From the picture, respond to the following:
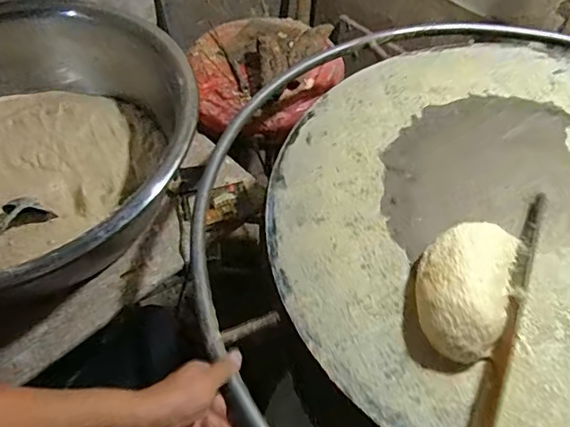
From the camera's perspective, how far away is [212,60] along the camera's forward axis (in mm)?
1025

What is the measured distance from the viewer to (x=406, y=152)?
67.8 centimetres

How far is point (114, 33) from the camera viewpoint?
0.92 metres

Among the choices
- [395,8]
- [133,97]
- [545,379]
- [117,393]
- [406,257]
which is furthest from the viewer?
[395,8]

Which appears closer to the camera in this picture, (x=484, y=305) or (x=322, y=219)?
(x=484, y=305)

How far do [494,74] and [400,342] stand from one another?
1.491ft

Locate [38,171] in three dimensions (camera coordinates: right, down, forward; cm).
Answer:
(-42.7, -7.2, 89.9)

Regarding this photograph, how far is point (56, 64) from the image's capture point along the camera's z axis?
99.9 cm

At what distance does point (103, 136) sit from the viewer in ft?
3.06

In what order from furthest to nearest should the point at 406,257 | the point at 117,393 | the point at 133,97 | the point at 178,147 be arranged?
1. the point at 133,97
2. the point at 178,147
3. the point at 406,257
4. the point at 117,393

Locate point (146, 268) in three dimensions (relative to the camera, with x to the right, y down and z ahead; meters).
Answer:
(-0.222, 0.088, 0.832)

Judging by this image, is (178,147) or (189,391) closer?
(189,391)

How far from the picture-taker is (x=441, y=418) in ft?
1.60

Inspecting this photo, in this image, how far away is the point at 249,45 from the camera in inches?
40.90

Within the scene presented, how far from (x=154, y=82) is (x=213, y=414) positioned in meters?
0.67

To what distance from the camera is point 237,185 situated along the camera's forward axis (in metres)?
0.92

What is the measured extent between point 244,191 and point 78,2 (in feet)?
1.52

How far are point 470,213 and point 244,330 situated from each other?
0.978 feet

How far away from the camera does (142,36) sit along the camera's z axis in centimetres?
91.2

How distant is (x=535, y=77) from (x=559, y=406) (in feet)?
1.57

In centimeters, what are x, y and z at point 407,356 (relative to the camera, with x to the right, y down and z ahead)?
(12.3, 14.5, 52.3)

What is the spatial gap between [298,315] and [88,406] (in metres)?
0.22

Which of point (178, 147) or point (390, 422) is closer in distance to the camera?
point (390, 422)
